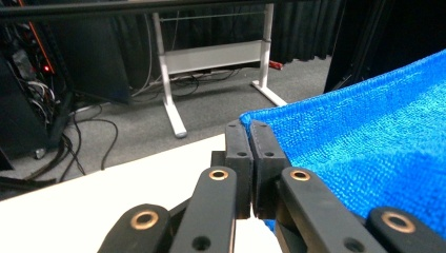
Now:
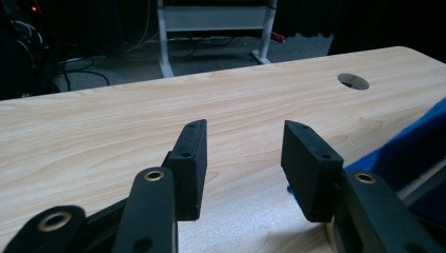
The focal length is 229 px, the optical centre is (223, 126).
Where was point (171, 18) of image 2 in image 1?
[172, 62]
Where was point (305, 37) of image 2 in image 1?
[302, 61]
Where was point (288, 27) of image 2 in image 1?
[285, 55]
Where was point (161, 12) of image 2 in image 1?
[162, 58]
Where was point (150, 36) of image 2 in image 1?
[154, 79]
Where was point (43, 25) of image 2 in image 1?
[55, 82]
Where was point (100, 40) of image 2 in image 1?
[107, 90]
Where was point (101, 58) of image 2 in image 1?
[109, 105]
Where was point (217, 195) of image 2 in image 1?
out of view
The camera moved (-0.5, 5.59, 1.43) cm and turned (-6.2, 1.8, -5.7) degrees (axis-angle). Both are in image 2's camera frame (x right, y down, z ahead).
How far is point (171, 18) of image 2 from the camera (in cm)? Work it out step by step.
Same point in image 1: (172, 62)
Lens distortion: small
With the camera's turn undone = (172, 62) rotated by (6.2, -1.8, 5.7) degrees = (170, 28)
Parallax in y = 28 - 18 = 10 px
Pixels from centre = 28 - 126 = -98 px
Depth = (focal length × move down - pixels from centre × move ahead) / parallax = (229 × 5.59 - (-98) × 1.43) / 10 = (1280.11 - (-140.14)) / 10 = 1420.25 / 10 = 142.0 cm
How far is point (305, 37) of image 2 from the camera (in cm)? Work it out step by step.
Same point in image 1: (302, 61)
Lens distortion: small
With the camera's turn undone = (302, 61) rotated by (6.2, -1.8, 5.7) degrees = (304, 42)
Parallax in y = 42 - 37 = 5 px, too small to triangulate
Depth by eye ≈ 231.2 cm
